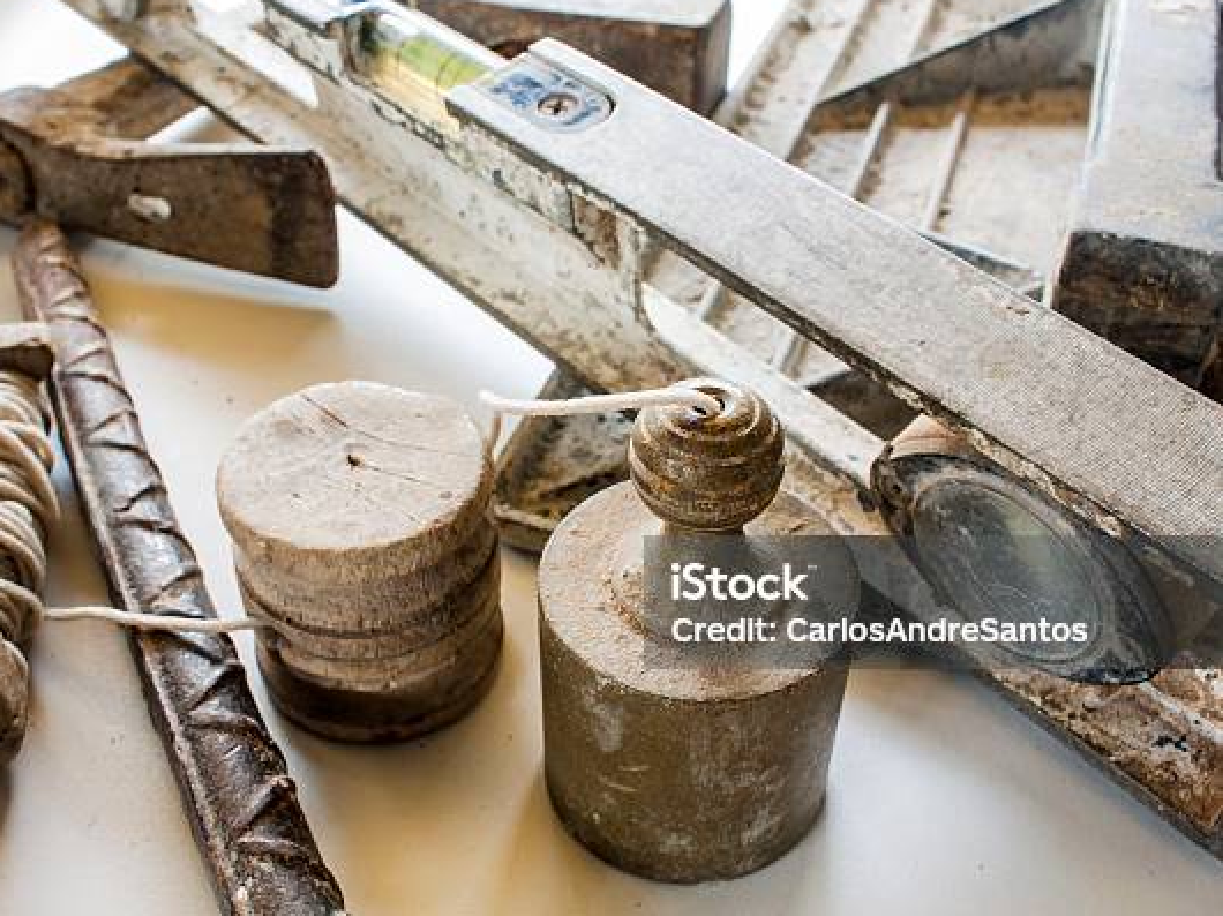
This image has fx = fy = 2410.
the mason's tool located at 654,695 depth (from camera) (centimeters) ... 34.2
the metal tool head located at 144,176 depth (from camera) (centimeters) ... 46.5
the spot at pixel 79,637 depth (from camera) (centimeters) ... 41.1
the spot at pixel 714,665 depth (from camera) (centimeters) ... 34.5
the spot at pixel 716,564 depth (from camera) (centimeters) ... 35.1
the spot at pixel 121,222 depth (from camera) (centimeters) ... 47.5
